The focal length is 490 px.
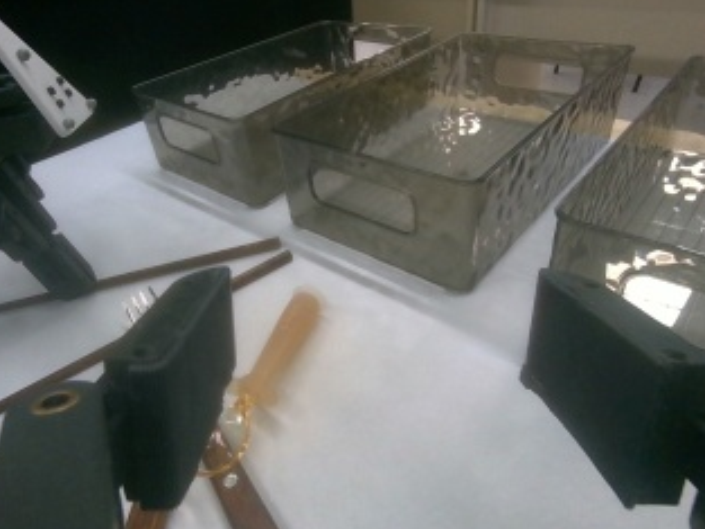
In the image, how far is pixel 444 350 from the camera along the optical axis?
0.264 meters

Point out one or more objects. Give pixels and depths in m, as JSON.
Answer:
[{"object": "chopstick", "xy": [174, 264], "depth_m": 0.345}]

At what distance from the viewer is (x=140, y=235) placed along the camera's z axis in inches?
14.96

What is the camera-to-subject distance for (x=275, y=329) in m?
0.268

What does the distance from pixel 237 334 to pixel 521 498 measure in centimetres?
17.0

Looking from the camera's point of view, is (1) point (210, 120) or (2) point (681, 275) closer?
(2) point (681, 275)

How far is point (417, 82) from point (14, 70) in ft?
1.030

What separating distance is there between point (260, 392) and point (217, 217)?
19.6 cm

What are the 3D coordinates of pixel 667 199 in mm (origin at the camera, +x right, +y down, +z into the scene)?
(225, -47, 356)

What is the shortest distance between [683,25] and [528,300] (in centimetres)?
88.6

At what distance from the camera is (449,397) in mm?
240

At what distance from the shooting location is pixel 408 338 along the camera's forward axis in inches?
10.72

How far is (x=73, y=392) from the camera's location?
2.63 inches

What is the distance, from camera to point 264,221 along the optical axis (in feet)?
1.247

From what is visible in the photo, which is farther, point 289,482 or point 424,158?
point 424,158

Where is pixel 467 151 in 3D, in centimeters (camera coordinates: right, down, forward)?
(10.1, -10.0, 43.7)

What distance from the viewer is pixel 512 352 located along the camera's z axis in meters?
0.259

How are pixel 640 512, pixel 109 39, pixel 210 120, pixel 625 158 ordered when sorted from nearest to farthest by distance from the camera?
1. pixel 640 512
2. pixel 625 158
3. pixel 210 120
4. pixel 109 39
